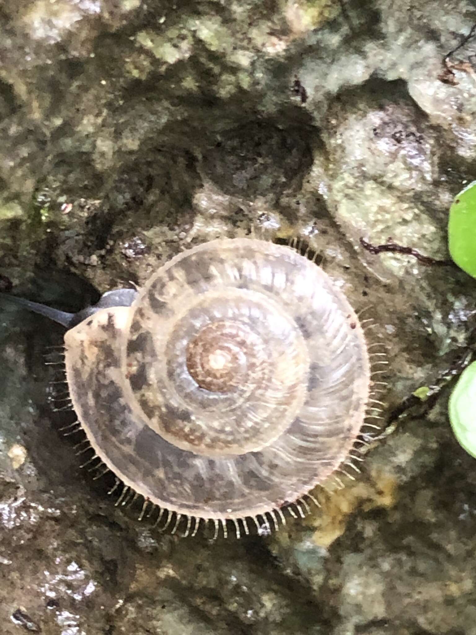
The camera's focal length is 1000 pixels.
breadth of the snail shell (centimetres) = 1.7
